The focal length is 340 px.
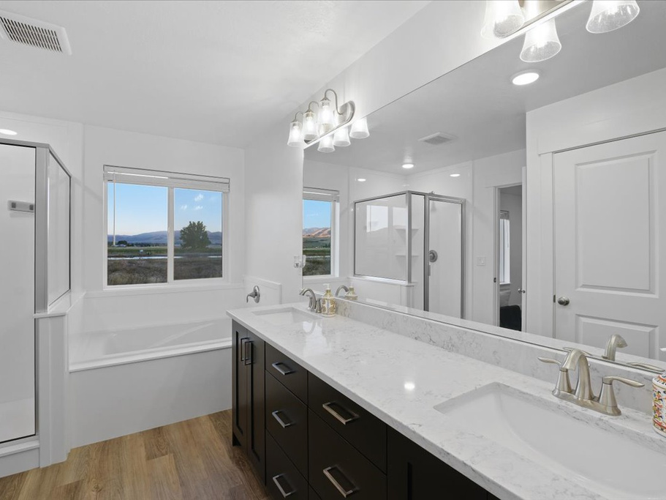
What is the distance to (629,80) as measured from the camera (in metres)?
0.94

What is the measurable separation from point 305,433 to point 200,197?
3.12 meters

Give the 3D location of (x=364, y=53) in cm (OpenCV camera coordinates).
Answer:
(18, -113, 196)

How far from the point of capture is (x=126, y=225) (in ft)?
11.3

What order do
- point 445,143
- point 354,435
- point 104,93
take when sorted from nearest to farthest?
point 354,435, point 445,143, point 104,93

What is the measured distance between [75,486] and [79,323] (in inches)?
58.1

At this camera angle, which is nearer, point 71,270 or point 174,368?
point 174,368

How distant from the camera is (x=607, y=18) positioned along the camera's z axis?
1.00 m

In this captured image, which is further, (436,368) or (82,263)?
(82,263)

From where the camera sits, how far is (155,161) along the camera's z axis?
11.2 feet

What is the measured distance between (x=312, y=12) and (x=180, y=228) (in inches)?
109

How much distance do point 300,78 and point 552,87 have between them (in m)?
1.59

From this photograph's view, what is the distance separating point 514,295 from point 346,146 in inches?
50.5

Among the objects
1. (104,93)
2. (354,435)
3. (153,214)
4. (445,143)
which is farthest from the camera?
(153,214)

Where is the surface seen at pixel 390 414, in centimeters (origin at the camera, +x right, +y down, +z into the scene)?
(15, 42, 88)

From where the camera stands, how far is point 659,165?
903 millimetres

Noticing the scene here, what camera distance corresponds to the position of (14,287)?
217 centimetres

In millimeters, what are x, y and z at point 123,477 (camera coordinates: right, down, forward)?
(-1204, 1308, 1941)

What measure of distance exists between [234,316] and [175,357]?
0.76 metres

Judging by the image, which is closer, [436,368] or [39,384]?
[436,368]

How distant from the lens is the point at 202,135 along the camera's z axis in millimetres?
3414

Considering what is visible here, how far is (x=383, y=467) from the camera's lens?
0.93 meters

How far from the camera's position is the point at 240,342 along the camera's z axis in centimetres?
203
